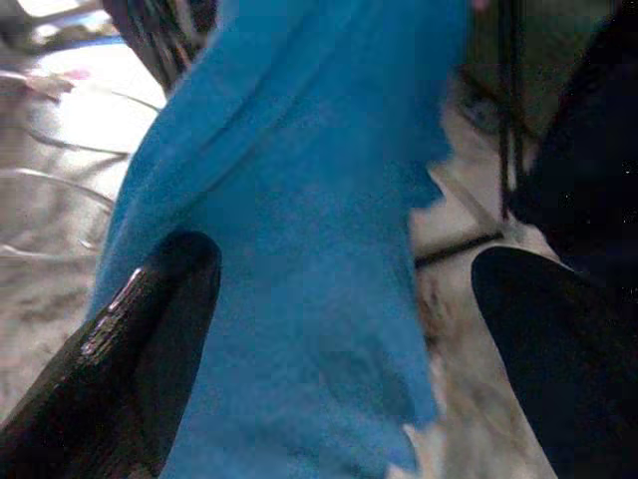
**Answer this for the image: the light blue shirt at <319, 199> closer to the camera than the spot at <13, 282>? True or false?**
true

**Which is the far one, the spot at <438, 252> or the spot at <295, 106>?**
the spot at <438, 252>

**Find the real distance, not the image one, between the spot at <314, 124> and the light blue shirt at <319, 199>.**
2.6cm

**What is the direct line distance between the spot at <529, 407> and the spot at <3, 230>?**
130.7cm

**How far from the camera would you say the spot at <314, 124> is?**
12.4cm

